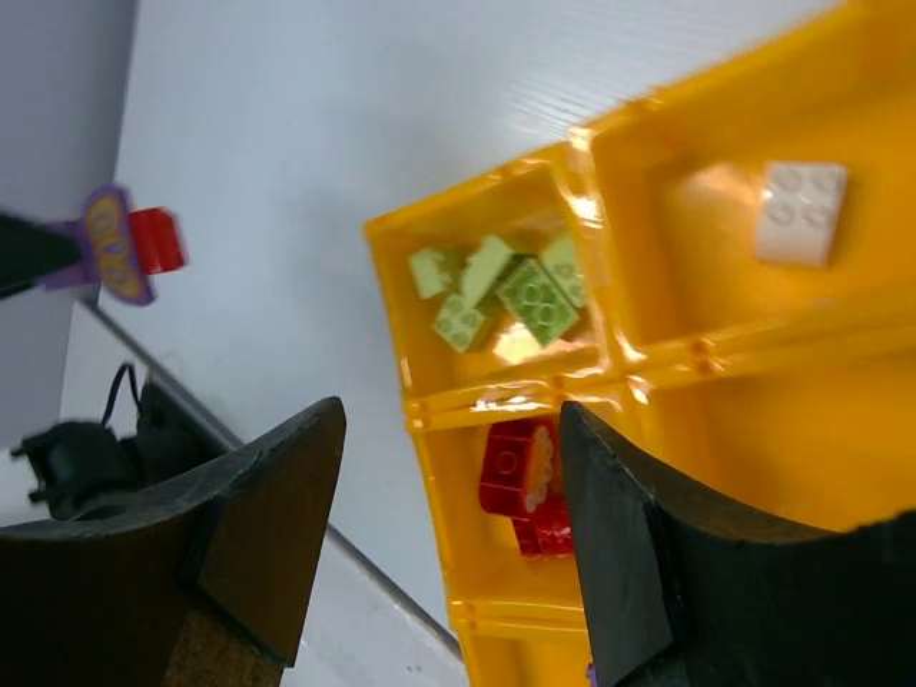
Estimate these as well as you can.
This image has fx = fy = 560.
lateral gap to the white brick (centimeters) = 16.2 to the right
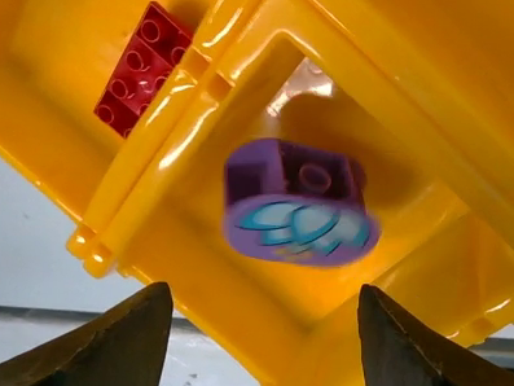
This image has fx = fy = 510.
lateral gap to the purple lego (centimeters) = 1.2 to the right
